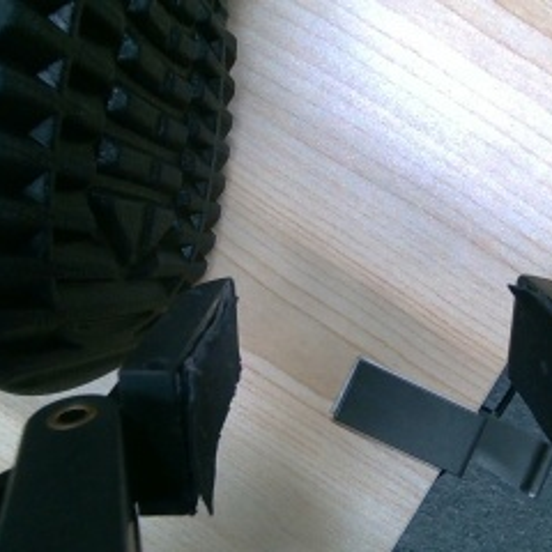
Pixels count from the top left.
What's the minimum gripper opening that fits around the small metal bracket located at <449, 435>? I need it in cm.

2.0 cm

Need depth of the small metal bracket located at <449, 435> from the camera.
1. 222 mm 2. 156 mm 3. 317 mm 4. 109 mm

2

